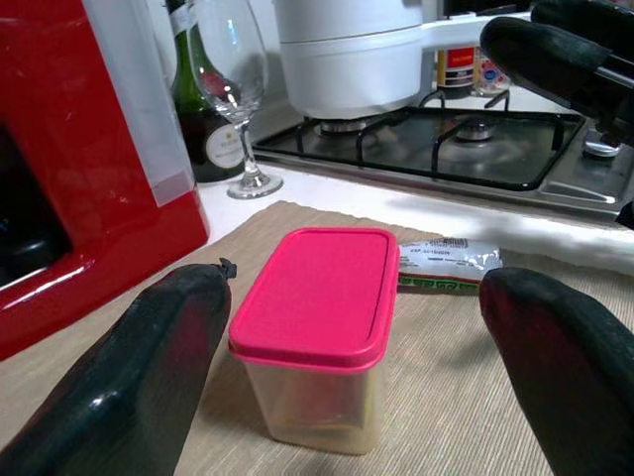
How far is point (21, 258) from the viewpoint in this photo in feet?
0.904

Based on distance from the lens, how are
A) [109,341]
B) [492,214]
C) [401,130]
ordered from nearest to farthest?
[109,341] < [492,214] < [401,130]

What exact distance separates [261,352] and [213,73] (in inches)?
14.50

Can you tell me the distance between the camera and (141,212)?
302 mm

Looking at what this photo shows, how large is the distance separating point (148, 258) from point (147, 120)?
104mm

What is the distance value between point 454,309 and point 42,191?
26.7 centimetres

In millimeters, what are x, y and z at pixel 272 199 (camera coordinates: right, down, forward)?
(-49, -45, 433)

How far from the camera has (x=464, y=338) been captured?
22.5 cm

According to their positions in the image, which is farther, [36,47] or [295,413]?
[36,47]

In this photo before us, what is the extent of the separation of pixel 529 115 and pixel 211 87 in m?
0.371

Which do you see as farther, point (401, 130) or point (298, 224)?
point (401, 130)

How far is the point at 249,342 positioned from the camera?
0.522 feet

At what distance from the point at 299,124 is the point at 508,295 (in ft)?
1.805

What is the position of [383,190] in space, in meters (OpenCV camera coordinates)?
(0.066, -0.052, 0.413)

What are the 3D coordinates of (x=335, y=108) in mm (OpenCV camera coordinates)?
(20, -163, 492)

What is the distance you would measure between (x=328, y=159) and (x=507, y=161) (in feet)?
0.641

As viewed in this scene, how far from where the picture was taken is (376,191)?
41.3 cm

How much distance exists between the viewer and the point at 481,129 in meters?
0.454

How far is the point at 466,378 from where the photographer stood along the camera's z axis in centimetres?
20.3

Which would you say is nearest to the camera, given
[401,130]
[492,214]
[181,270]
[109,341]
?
[109,341]

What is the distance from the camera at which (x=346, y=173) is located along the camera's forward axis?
0.456 metres

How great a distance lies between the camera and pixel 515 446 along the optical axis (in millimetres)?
172
